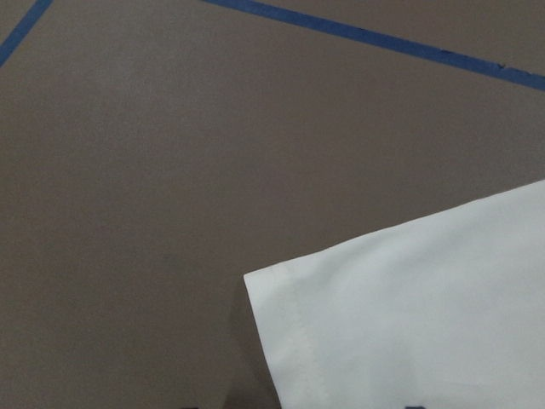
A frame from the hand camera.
[request] The point at 369,274 or the point at 524,104, farther from camera?
[reply] The point at 524,104
[request] Measure how far the point at 524,104 and the point at 22,81 are from each other.
[reply] About 269mm
[request] camera to the point at 381,237 distance pls
[reply] About 176mm
[request] Give me the range from the camera to the point at 179,178.
[reply] About 192mm
[request] Does the point at 507,230 appear deeper in the image than the point at 22,81?
[reply] No
[request] camera to the point at 336,314 distance pls
[reply] About 165mm
[request] How far is the point at 336,314 away from the point at 507,230?
[reply] About 86mm
